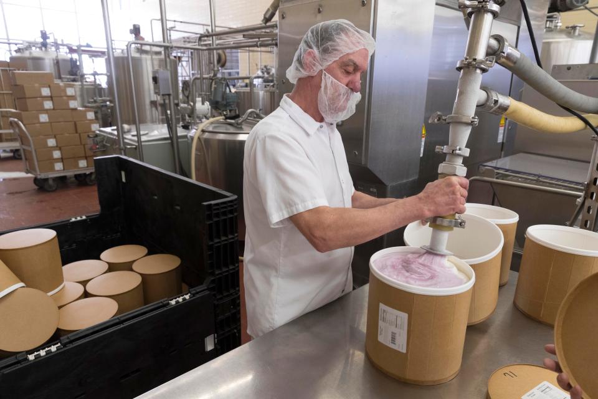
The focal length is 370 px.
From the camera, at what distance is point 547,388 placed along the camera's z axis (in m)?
0.64

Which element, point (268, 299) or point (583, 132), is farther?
point (583, 132)

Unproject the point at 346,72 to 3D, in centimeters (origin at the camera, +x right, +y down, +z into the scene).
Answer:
(13, -35, 104)

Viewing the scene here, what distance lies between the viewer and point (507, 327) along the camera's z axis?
0.87m

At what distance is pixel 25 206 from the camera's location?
415cm

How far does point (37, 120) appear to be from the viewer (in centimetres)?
448

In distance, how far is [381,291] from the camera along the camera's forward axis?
66cm

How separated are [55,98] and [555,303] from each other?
17.6 ft

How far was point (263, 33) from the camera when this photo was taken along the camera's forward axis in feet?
10.2

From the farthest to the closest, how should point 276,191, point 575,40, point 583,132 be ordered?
point 575,40, point 583,132, point 276,191

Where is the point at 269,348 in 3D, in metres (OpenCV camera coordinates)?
(-0.06, 0.32, 0.81)

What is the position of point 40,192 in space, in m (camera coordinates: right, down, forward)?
(-3.27, -0.08, 4.71)

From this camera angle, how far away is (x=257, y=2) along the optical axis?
7688 millimetres

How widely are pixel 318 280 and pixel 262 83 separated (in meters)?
5.73

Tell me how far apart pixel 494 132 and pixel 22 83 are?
5.00m

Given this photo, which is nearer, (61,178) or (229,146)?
(229,146)

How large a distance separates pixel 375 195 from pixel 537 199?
68 cm

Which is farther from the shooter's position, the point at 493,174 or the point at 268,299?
the point at 493,174

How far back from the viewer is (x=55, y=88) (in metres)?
4.54

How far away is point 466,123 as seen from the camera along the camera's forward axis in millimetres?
726

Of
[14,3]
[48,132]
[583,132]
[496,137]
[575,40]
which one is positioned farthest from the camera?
[14,3]

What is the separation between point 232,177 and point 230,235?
1.84 m

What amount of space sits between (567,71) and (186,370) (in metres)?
2.46
